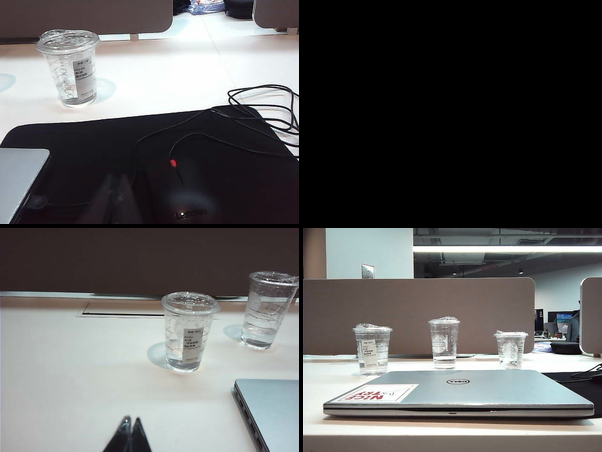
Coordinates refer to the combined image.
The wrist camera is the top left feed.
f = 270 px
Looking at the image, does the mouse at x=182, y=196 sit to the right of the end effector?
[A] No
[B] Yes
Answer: B
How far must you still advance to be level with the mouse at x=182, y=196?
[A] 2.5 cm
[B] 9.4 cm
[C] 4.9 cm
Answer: B
